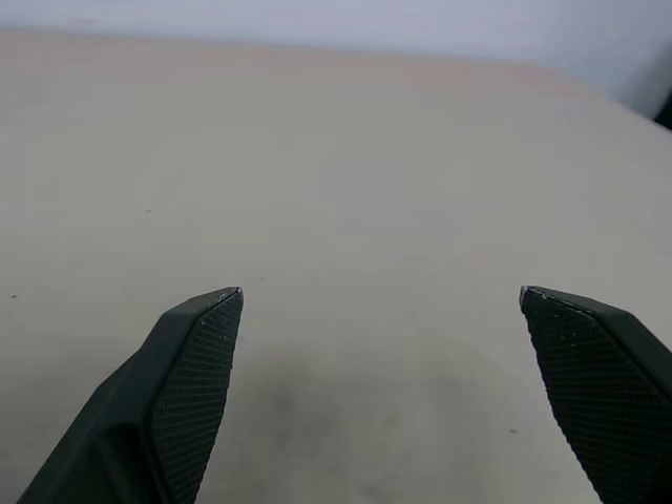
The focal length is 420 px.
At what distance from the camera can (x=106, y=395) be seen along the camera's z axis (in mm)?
63

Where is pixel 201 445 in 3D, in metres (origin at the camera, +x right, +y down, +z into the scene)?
(-0.024, 0.035, 0.075)

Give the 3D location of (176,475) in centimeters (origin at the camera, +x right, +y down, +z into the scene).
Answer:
(-2.5, 3.6, 6.6)

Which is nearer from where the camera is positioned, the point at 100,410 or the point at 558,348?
the point at 100,410

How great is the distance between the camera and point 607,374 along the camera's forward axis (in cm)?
7.2

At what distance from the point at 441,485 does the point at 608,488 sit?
54 mm

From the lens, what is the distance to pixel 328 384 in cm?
13.7

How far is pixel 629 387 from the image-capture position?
67 mm

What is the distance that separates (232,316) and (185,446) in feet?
0.111

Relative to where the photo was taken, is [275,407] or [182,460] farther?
[275,407]

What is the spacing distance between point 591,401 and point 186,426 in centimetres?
7.4

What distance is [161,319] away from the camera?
0.253 ft

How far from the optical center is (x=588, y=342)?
3.07 inches

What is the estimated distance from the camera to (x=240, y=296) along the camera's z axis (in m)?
0.104

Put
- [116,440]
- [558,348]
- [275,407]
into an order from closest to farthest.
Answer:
[116,440] → [558,348] → [275,407]

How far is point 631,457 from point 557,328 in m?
0.028

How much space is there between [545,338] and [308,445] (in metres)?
0.074

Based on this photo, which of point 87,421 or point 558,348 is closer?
point 87,421

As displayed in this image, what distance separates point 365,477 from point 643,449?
0.076 metres

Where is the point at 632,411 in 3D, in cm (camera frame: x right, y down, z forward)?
(4.9, 2.6, 6.7)

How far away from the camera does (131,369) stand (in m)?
0.065

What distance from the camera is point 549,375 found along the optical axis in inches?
3.59

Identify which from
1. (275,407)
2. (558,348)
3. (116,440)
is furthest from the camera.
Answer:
(275,407)
